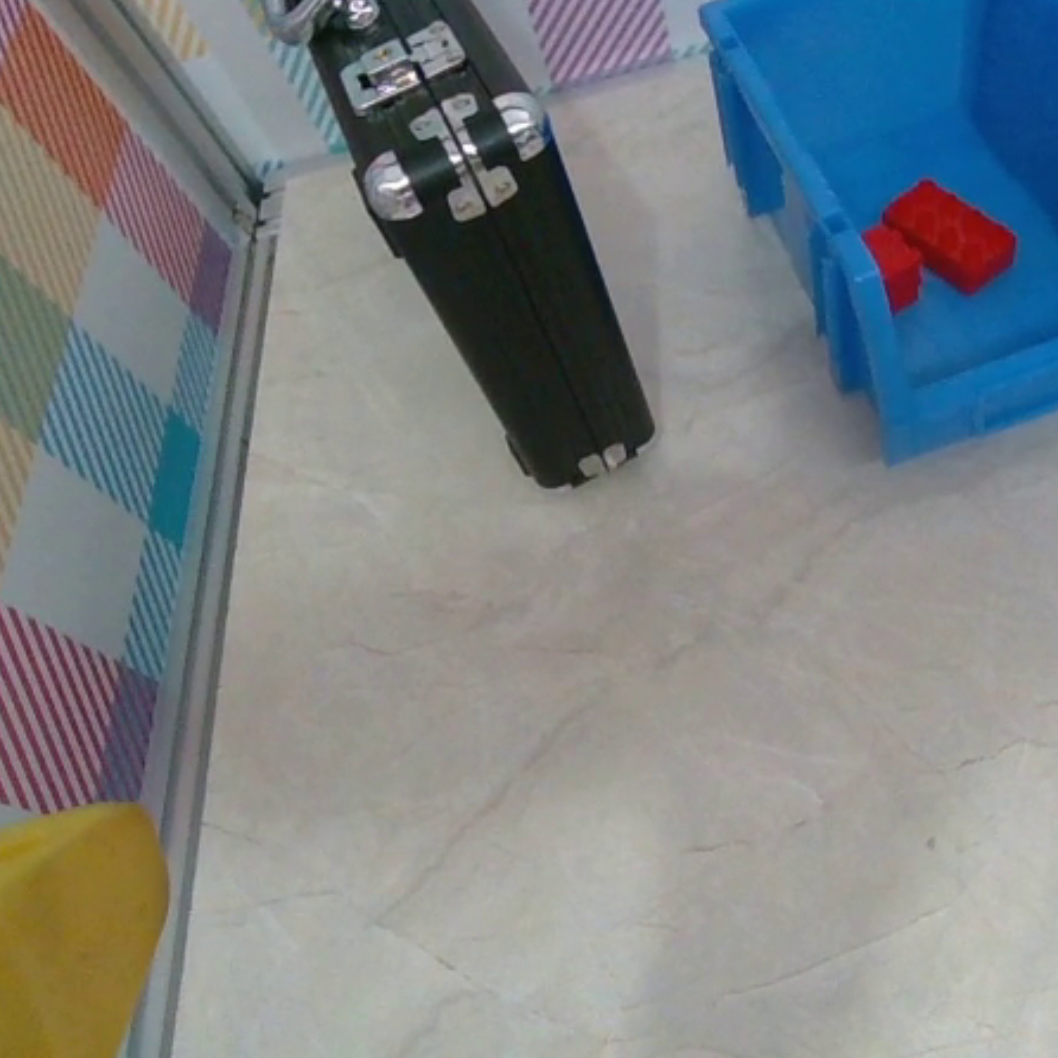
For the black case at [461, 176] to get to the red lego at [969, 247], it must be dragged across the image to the right.
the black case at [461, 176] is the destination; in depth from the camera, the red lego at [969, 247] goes closer
